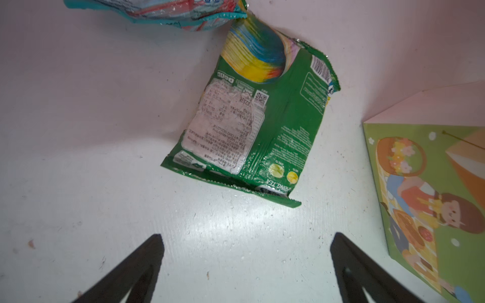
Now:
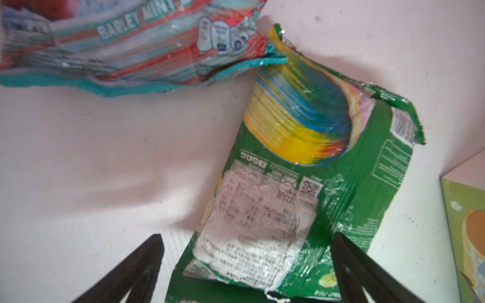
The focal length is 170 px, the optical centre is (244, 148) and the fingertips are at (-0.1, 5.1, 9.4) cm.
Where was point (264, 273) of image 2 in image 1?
[230, 157]
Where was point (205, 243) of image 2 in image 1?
[190, 134]
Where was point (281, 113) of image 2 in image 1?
[243, 48]
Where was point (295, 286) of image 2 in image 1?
[252, 171]
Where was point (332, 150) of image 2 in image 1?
[274, 73]
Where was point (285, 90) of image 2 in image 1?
[246, 34]
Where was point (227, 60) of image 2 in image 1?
[210, 9]
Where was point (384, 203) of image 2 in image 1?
[311, 119]
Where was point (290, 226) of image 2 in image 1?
[248, 121]
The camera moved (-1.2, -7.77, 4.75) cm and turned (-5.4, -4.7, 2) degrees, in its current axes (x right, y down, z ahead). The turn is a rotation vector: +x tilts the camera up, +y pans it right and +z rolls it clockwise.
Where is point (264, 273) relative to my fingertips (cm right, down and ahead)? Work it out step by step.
Same point in image 1: (230, 157)
Lens distortion: small
With the camera's turn undone = (230, 157) rotated by (5.4, 4.7, -2) degrees = (244, 141)
Parallax in y = 141 - 273 = -132 px
Pixels from centre = 141 - 148 = -7 px
Depth = (focal length × move down - pixels from centre × move ahead) / parallax = (170 × (-7.77) - (-7) × 4.75) / (-132) = (-1320.9 - (-33.25)) / (-132) = -1287.65 / (-132) = 9.8 cm
Right of the camera ≈ 1.2 cm
Down from the camera ≈ 6.7 cm
Offset = (right, down, depth) - fingertips = (1.2, 6.7, 9.8) - (-0.1, 5.1, 9.4) = (1.3, 1.6, 0.4) cm
If I closed now, would that point be between the fingertips? maybe
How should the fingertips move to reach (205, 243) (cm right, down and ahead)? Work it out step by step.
Same point in image 1: (190, 134)
Lens distortion: small
With the camera's turn undone = (190, 134) rotated by (5.4, 4.7, -2) degrees = (204, 120)
Parallax in y = 120 - 243 = -123 px
Pixels from centre = 120 - 148 = -28 px
Depth = (focal length × move down - pixels from centre × move ahead) / parallax = (170 × (-7.77) - (-28) × 4.75) / (-123) = (-1320.9 - (-133)) / (-123) = -1187.9 / (-123) = 9.7 cm
Right of the camera ≈ -2.2 cm
Down from the camera ≈ 5.1 cm
Offset = (right, down, depth) - fingertips = (-2.2, 5.1, 9.7) - (-0.1, 5.1, 9.4) = (-2.1, 0.0, 0.3) cm
If I closed now, would that point be between the fingertips? maybe
